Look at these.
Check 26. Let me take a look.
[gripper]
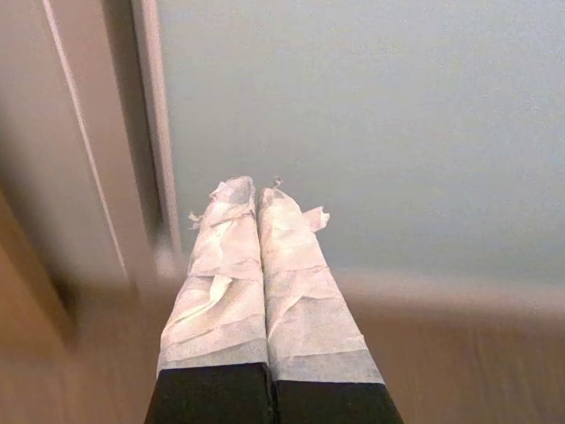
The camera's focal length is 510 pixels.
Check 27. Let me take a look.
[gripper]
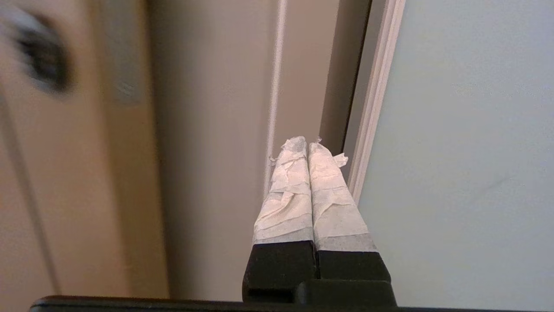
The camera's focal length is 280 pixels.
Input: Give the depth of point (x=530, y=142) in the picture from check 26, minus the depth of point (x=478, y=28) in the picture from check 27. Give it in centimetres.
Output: 22.8
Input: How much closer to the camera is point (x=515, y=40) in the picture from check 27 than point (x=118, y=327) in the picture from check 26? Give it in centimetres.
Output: 43.5
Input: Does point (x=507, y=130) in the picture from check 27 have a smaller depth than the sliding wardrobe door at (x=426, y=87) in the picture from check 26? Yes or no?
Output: yes
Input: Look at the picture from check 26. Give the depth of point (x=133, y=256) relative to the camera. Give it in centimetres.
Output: 72.6
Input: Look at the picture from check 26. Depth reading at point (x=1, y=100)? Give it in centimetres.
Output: 46.8
